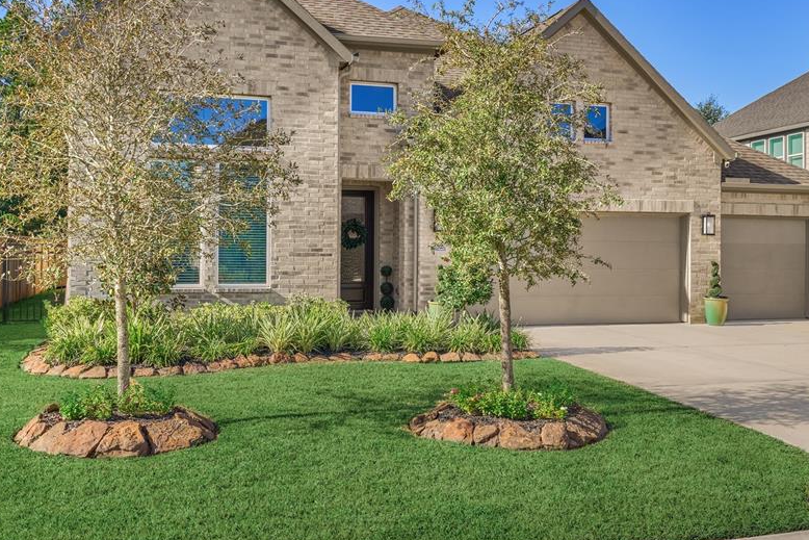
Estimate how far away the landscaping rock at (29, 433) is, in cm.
672.7
